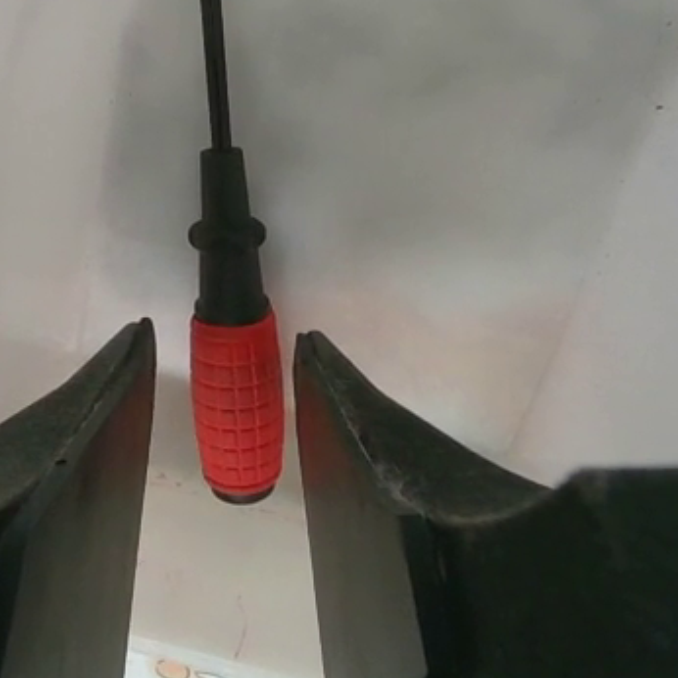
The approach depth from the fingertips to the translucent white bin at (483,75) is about 32 mm.
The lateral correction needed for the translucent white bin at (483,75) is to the right.
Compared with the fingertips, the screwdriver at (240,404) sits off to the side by 3 mm right.
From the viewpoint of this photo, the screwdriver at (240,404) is 146 mm away.
